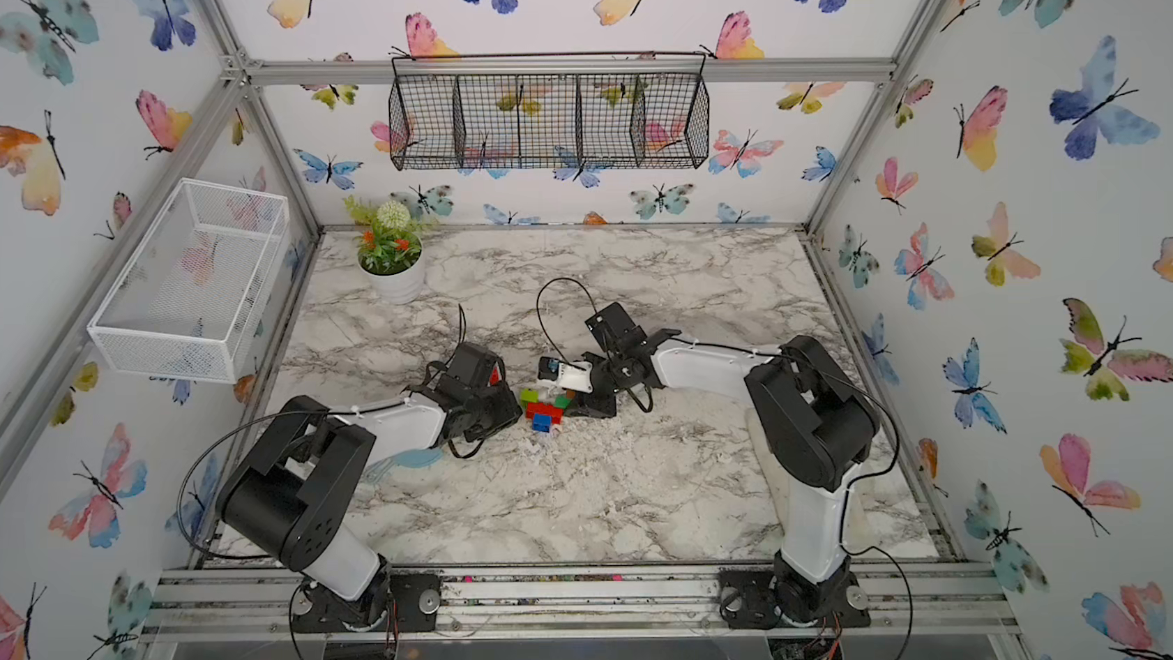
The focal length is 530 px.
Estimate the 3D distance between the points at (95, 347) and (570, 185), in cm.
87.3
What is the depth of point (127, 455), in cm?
72.7
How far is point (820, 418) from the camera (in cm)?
52.9
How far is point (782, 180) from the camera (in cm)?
117.2
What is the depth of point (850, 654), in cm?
71.7
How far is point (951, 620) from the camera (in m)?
0.746
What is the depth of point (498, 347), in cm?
103.0
